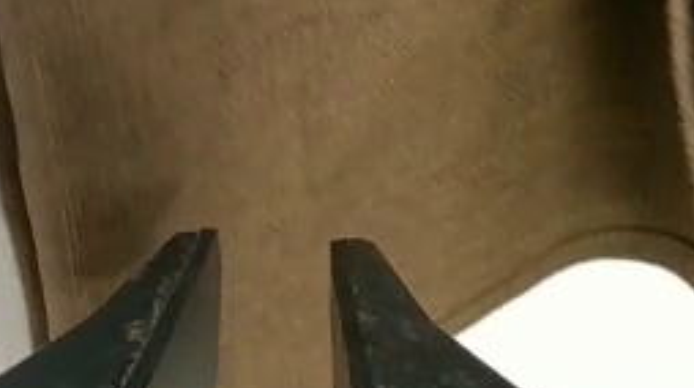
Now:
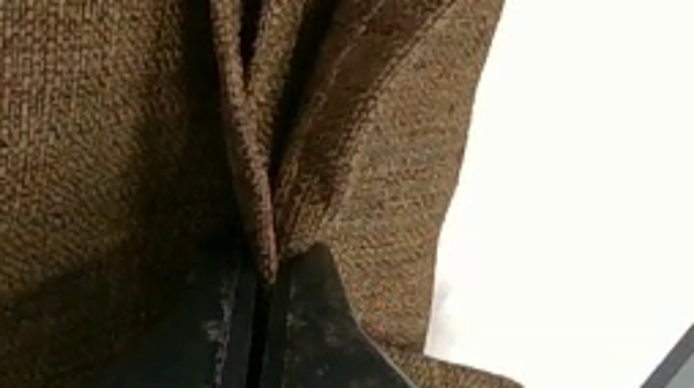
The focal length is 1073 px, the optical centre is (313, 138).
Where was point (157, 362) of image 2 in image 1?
on the gripper
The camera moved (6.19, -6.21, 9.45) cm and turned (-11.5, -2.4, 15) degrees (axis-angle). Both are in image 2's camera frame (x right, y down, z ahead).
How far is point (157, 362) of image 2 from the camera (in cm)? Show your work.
In image 1: it moves with the camera, so can't triangulate
Estimated depth ≈ 9.7 cm
